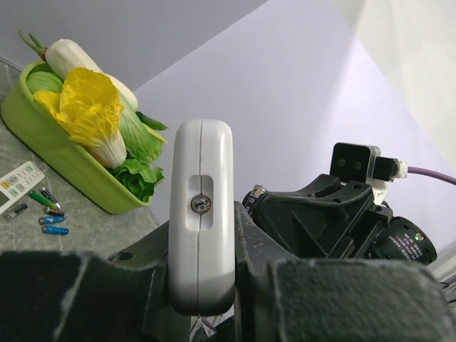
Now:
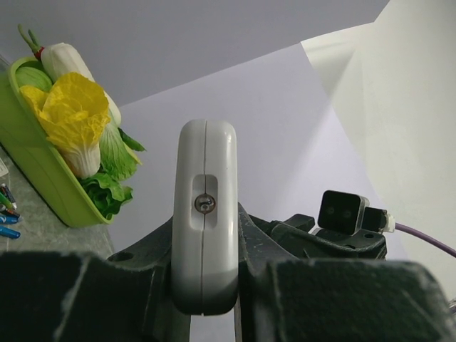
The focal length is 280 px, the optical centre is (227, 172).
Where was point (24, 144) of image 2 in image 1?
[52, 148]
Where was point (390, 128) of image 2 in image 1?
[431, 48]
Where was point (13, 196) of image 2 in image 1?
[55, 197]
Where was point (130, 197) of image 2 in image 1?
[162, 177]
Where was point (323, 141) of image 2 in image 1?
[352, 80]
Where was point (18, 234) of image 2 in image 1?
[67, 230]
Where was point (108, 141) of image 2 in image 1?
[129, 127]
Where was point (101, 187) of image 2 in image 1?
[131, 173]
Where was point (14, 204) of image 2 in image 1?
[57, 204]
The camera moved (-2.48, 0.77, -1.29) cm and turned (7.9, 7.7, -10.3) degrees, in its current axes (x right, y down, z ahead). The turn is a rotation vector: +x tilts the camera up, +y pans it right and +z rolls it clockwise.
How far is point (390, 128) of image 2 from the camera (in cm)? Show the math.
Same point in image 1: (431, 48)
Lens distortion: small
Without the rotation = (431, 48) rotated by (-7.9, -7.7, 10.3) degrees = (385, 130)
Shift in x = 385 - 390 = -5 px, too small to triangulate
Depth: about 104.6 cm
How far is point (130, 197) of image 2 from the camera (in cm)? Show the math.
Same point in image 1: (162, 177)
Lens distortion: small
Without the rotation = (162, 177) rotated by (-7.9, -7.7, 10.3) degrees = (117, 201)
Shift in x = 117 - 130 = -13 px
Pixels from centre = 117 - 227 = -110 px
Depth = (focal length * move right - pixels from centre * move ahead) / shift = (280 * (-2.48) - (-110) * (-1.29)) / (-13) = (-694.4 - 141.9) / (-13) = -836.3 / (-13) = 64.3 cm
